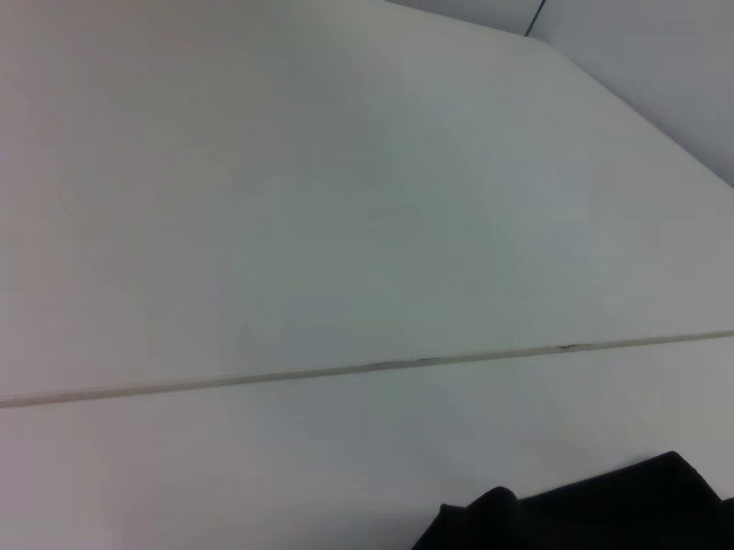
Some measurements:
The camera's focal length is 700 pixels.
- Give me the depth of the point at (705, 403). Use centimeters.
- Around 43.4 centimeters.
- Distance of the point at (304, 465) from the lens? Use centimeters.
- Around 28.4 centimeters.
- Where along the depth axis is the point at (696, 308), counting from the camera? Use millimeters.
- Roughly 529 millimeters.
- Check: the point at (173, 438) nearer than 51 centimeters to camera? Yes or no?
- yes
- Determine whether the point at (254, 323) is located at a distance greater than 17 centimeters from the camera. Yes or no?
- yes
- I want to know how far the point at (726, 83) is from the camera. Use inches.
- Roughly 32.2 inches from the viewpoint.
